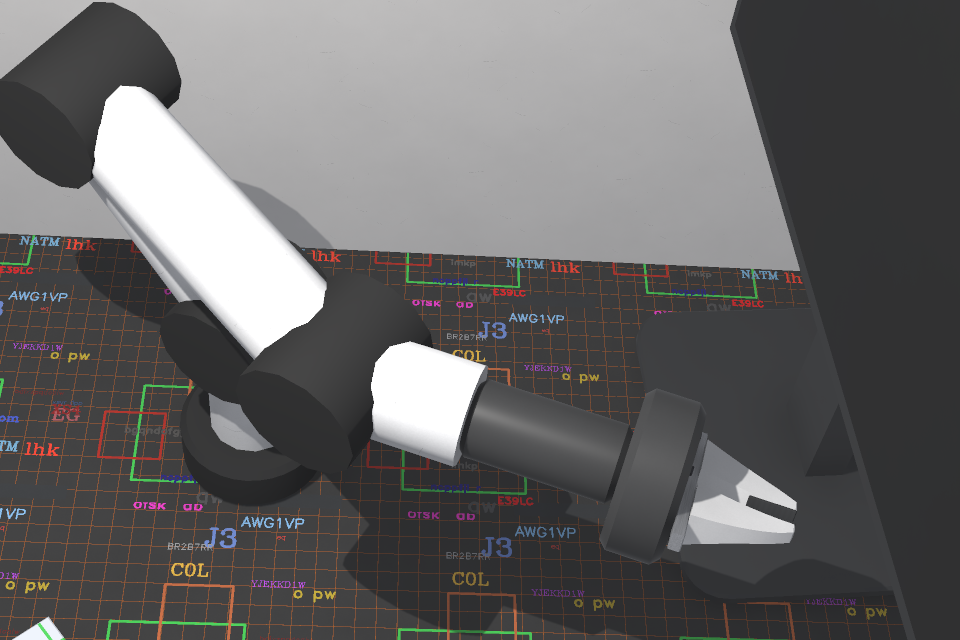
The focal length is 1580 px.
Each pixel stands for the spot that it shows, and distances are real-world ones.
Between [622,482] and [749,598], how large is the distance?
26.8cm

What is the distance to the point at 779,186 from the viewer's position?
3.320 feet

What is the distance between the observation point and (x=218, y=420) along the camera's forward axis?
942mm

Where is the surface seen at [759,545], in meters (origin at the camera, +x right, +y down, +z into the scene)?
(0.173, 0.139, 0.973)

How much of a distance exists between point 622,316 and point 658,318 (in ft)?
0.086

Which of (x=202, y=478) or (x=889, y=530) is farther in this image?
(x=202, y=478)

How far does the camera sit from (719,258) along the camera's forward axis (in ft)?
4.430

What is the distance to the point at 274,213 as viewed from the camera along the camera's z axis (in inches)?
51.14

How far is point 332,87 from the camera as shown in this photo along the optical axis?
1188mm

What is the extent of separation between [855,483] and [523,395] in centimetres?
33.9

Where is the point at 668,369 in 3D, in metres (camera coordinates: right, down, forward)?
(0.126, 0.033, 1.051)

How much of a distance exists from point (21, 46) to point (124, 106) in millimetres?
398

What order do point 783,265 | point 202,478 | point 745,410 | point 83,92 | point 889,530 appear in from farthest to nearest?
point 783,265
point 745,410
point 202,478
point 889,530
point 83,92

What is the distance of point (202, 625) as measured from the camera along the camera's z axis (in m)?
0.919

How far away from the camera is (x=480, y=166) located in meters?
1.257

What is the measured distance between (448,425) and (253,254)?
5.06 inches

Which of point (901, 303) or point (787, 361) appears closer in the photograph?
point (901, 303)

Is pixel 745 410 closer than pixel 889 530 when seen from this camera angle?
No

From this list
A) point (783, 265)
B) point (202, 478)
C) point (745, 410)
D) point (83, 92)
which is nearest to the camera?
point (83, 92)

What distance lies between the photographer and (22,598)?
92.0 cm

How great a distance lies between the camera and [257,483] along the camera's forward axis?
0.949m

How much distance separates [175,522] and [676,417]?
0.367m

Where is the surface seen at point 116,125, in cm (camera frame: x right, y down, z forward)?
(-18.3, -9.8, 79.2)
